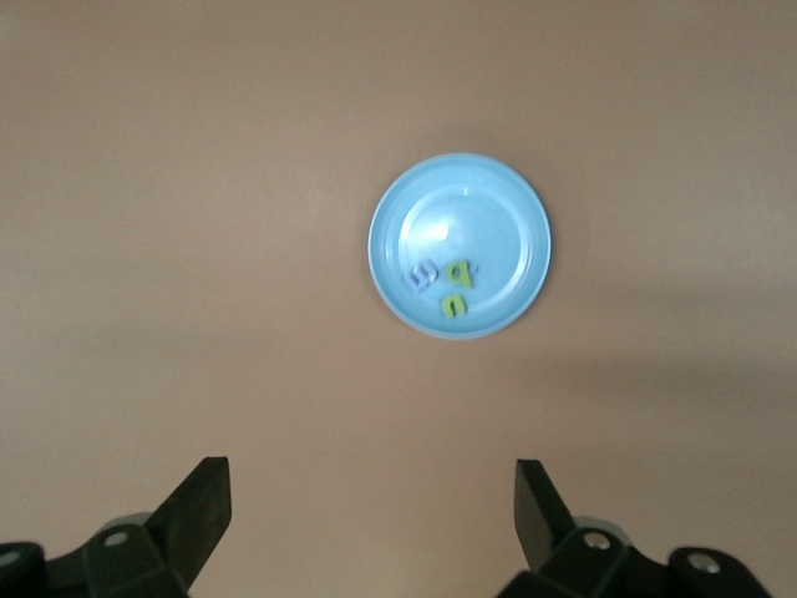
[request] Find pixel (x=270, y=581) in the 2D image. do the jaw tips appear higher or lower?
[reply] Higher.
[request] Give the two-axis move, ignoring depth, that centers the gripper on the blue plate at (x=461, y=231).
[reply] Right: 7.6 cm, up: 11.1 cm.
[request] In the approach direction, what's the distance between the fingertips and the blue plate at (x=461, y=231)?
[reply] 39.3 cm.
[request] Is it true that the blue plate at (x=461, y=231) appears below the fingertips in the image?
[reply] No.
